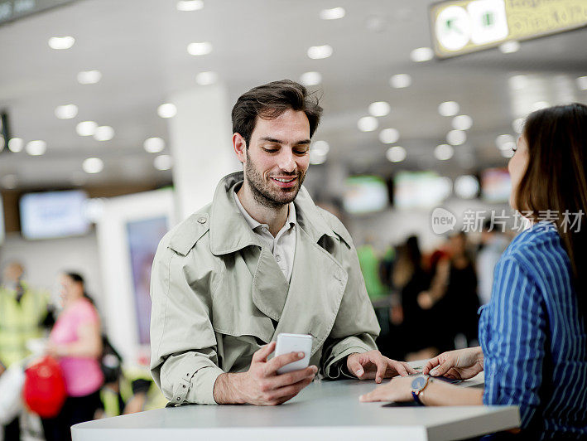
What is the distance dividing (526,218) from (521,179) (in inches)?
3.4

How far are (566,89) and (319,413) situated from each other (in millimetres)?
9383

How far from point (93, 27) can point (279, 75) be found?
266 cm

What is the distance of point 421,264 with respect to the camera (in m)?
8.50

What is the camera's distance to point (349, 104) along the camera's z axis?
10.1 m

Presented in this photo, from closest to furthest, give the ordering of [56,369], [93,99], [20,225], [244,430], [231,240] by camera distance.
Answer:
[244,430] → [231,240] → [56,369] → [93,99] → [20,225]

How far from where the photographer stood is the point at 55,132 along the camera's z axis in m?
9.88

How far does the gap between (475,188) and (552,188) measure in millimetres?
16912

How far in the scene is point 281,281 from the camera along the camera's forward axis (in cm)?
211

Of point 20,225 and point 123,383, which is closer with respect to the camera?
point 123,383

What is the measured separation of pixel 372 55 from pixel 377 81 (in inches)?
46.8

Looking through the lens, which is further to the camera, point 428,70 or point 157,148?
point 157,148

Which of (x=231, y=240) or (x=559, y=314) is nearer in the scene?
(x=559, y=314)

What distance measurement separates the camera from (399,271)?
9055 mm

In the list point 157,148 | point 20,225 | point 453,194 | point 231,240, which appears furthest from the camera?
point 453,194

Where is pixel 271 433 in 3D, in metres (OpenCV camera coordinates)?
(-0.04, 0.40, 1.48)

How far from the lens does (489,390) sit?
1.58 m

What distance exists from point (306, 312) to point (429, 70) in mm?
6743

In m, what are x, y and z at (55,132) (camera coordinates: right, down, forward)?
(-3.01, -1.11, 9.88)

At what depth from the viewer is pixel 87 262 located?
16371mm

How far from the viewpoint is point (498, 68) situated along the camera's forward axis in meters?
8.70

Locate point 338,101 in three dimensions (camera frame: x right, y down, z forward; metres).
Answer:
(0.56, -1.48, 9.76)

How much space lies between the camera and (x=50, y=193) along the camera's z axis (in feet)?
50.2
